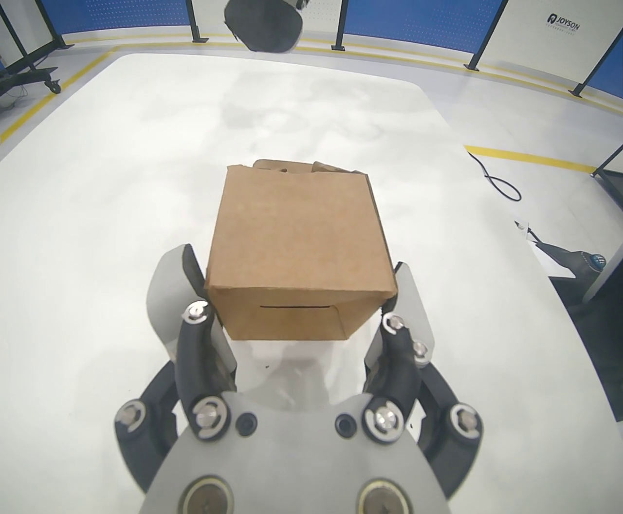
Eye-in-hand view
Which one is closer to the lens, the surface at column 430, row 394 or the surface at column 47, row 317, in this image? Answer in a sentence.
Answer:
Of the two, the surface at column 430, row 394 and the surface at column 47, row 317, the one nearest the camera is the surface at column 430, row 394.
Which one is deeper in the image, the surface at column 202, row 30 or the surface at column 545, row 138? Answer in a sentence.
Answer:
Of the surface at column 545, row 138 and the surface at column 202, row 30, the camera is farther from the surface at column 202, row 30.
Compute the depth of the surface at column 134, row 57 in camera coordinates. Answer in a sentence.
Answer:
From the viewpoint of this photo, the surface at column 134, row 57 is 40.8 centimetres away.
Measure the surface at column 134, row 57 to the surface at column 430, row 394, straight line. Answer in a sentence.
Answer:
The actual distance between the surface at column 134, row 57 and the surface at column 430, row 394 is close to 65.2 centimetres.
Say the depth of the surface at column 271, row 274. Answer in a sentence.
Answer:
The range from the camera to the surface at column 271, row 274 is 9.4 centimetres.
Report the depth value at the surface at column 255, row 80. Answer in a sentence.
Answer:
The surface at column 255, row 80 appears at a camera distance of 38.5 centimetres.
